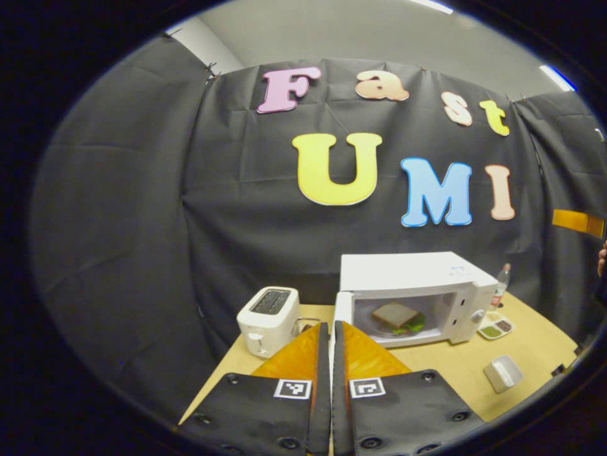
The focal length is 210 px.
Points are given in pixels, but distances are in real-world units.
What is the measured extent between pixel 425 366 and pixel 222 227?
0.885 m

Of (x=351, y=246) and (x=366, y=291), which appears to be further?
(x=351, y=246)

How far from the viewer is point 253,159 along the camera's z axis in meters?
0.752

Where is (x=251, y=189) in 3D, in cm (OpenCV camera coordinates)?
(-20.5, -16.7, 75.5)

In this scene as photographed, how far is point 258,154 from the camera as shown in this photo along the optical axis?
2.462 feet

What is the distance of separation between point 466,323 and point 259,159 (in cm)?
95.9

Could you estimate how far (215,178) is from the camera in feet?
2.491

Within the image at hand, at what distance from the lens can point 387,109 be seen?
666 millimetres

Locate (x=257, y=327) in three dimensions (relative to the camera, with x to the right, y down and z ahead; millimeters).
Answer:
(-121, 274, 436)

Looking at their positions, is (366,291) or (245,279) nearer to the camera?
(366,291)

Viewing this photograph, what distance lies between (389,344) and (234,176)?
869 mm

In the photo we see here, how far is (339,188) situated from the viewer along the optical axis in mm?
728

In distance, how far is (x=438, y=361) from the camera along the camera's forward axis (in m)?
0.348

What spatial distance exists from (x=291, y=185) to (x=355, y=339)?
0.694 metres

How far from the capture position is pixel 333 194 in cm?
73.1

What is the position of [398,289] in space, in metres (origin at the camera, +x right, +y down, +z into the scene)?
(0.208, 0.157, 0.395)

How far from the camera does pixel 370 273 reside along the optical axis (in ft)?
1.636

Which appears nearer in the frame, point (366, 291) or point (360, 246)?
point (366, 291)

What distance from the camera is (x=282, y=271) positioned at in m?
0.774

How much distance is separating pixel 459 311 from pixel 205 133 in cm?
120.2

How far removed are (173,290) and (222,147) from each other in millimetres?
691
